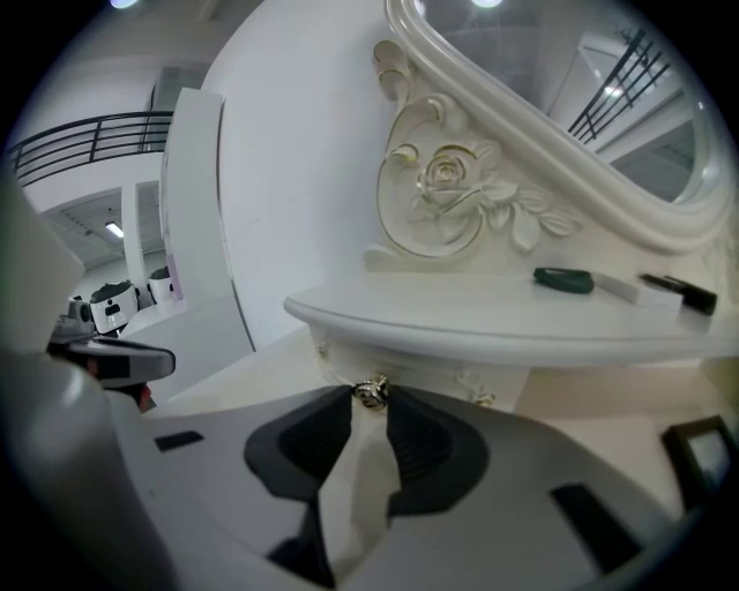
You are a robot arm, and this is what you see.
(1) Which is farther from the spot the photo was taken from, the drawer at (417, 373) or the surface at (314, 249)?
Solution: the surface at (314, 249)
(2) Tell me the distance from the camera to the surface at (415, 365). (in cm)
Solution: 10.9 cm
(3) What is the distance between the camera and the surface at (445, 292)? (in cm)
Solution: 13.1 cm
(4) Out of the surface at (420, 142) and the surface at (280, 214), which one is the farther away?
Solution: the surface at (280, 214)
